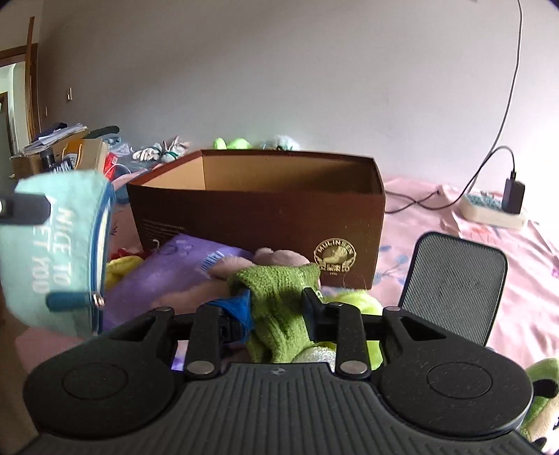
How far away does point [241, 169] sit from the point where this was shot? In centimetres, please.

Around 46.6cm

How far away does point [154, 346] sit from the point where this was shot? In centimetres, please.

Around 6.1cm

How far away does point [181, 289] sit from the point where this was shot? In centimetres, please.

Around 19.1cm

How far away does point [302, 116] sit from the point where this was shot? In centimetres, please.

Around 69.7cm

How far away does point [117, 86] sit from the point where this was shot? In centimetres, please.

Around 90.4cm

